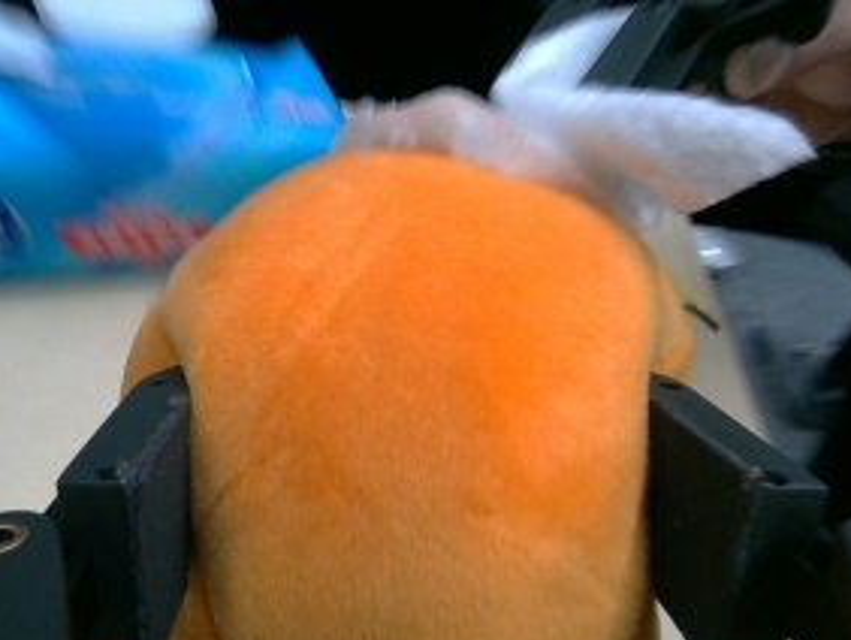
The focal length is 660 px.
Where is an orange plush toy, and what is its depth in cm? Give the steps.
Position in the image: (414, 324)
Edges: (194, 436), (644, 436)
Apparent size = 644 - 194 = 450 px
Actual size ≈ 5.6 cm
Distance = focal length · actual size / apparent size = 660 · 5.6 / 450 = 8.2 cm
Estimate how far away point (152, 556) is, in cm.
7.1
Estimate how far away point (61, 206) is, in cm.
25.7
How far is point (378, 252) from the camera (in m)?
0.09
